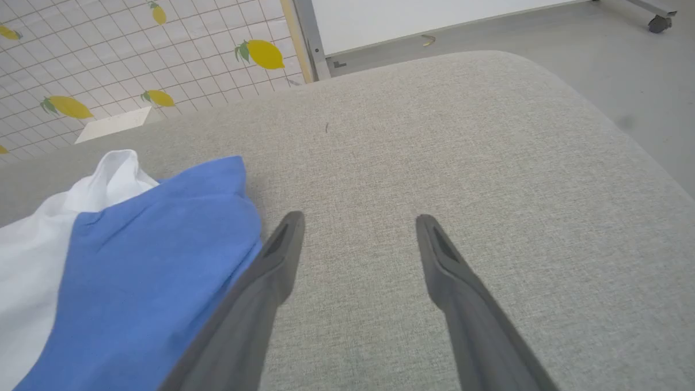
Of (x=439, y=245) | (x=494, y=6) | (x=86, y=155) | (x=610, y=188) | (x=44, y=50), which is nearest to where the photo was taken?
(x=439, y=245)

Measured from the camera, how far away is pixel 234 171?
0.22 m

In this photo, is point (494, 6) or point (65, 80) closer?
point (65, 80)

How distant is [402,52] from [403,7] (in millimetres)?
170

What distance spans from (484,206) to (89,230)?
0.30 metres

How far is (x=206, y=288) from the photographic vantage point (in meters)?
0.18

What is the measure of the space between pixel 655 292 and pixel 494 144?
148 millimetres

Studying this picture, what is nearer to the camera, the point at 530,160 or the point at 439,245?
the point at 439,245

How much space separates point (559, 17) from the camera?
3.450 feet

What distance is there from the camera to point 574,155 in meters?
0.24

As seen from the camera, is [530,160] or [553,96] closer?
[530,160]

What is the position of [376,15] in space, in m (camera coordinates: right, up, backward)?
(0.095, 0.579, -0.900)

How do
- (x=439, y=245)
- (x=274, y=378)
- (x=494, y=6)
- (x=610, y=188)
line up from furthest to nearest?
(x=494, y=6) → (x=610, y=188) → (x=274, y=378) → (x=439, y=245)

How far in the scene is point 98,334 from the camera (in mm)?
167

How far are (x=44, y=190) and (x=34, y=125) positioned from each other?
0.84 m

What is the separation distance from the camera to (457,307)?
7.5cm

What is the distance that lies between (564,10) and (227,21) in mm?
1247

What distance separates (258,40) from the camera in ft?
2.42

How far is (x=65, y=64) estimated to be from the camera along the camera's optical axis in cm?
70.2

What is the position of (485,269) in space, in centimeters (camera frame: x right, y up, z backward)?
(9.1, -4.8, -18.4)

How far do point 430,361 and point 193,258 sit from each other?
0.16 meters

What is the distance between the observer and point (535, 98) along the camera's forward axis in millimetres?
285

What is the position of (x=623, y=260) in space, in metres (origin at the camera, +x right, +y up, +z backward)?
(0.184, -0.043, -0.181)
